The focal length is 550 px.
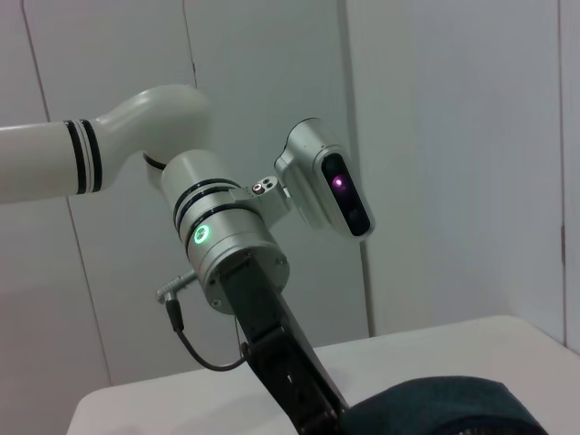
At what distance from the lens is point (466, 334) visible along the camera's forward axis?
0.785m

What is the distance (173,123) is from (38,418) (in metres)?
1.547

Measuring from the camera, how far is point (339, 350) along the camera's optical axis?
30.28 inches

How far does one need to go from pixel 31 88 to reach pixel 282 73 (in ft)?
2.009

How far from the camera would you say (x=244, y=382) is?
707 millimetres

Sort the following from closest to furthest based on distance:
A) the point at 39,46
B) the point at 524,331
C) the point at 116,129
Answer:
the point at 116,129 → the point at 524,331 → the point at 39,46

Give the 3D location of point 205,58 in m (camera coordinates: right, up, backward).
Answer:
(-0.206, 0.391, -1.367)

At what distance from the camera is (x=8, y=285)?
155.4 cm

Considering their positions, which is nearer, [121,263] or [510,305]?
[510,305]

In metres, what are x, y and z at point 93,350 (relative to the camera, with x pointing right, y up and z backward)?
(-0.571, -0.388, -1.635)

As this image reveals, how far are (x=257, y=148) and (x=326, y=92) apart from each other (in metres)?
0.230

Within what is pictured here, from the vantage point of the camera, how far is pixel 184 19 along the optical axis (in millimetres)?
1345

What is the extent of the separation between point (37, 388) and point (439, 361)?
136.4 centimetres

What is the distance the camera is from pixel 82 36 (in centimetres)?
133.4

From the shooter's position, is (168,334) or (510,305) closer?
(510,305)

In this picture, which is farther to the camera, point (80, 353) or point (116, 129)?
point (80, 353)

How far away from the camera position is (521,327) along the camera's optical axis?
30.99 inches

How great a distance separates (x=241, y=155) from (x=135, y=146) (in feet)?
3.302

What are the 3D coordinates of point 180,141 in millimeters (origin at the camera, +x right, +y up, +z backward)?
(-93, 65, -472)

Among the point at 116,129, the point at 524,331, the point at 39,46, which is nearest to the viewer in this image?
the point at 116,129

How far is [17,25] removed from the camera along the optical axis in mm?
1315

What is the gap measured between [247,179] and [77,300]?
0.602 meters

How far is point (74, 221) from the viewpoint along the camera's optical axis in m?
1.512
